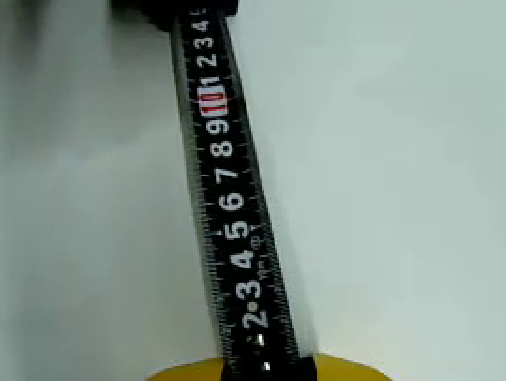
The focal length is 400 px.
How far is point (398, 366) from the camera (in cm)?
12.3
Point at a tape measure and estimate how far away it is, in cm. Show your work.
Pixel: (246, 282)
Endpoints: (196, 206), (264, 191)
Span in pixels = √((264 - 196)² + (206 - 191)²) = 70 px
Real span ≈ 2.2 cm
Distance from the camera = focal length · real span / span in pixels = 400 · 2.2 / 70 = 12.6 cm
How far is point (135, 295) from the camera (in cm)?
13.8
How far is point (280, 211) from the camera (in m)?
0.145
